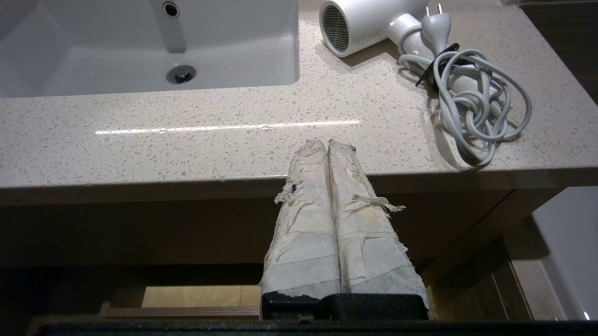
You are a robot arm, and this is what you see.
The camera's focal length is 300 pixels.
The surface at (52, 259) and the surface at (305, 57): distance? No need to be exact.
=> about 60 centimetres
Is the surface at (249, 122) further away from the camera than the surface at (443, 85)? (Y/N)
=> Y
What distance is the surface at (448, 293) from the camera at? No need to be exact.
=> about 72 centimetres
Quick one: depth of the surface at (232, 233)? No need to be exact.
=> about 46 centimetres
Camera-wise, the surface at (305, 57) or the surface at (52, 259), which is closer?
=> the surface at (305, 57)
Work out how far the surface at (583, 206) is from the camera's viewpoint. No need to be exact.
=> about 52 centimetres
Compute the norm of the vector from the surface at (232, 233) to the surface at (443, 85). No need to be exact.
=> about 35 centimetres
